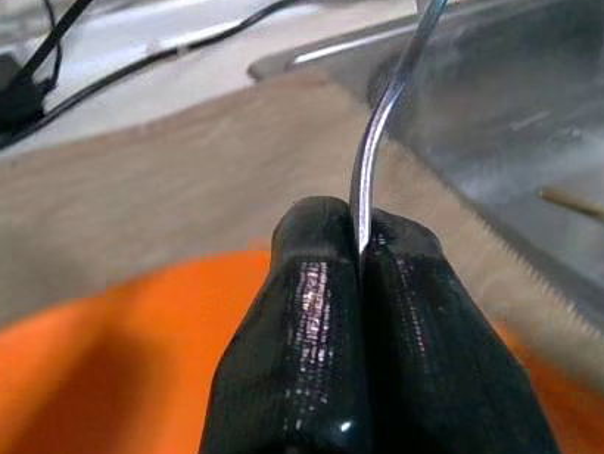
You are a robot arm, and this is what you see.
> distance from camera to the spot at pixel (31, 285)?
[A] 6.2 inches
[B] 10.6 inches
[B] 10.6 inches
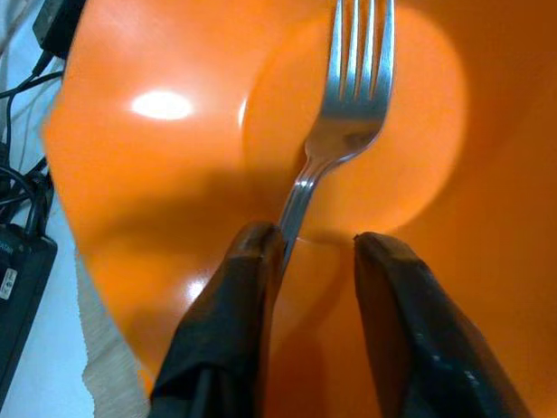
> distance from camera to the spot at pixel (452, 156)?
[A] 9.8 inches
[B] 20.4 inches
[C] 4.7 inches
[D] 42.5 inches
[C] 4.7 inches
